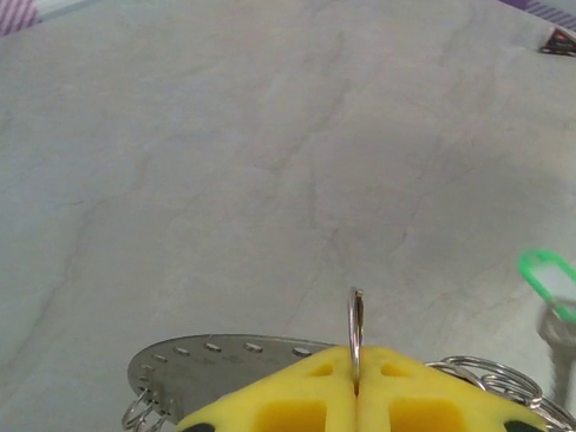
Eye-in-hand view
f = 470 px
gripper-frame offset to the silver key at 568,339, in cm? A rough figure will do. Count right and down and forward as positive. (9, 6, 8)
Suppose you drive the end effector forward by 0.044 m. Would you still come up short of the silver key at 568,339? yep
